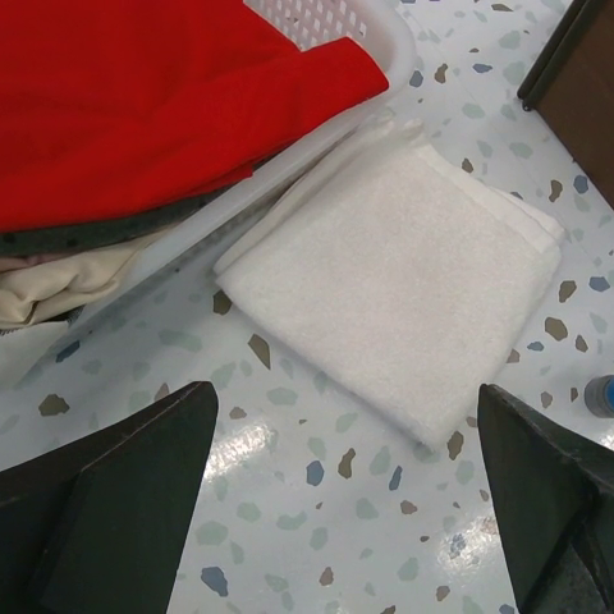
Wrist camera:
Quick sanity check: is the red cloth located at (104,109) closer than 10 cm to the end effector tips?
no
Suppose you drive the end effector forward by 22 cm. Would you still come up short of the white basket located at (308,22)?
yes
The white cloth located at (403,274), relative to the gripper: left side or right side?
right
Give the along-axis distance from the fingertip plane to the white cloth located at (403,274).
approximately 15.9 cm
So is the white basket left of the fingers, or right of them?
left
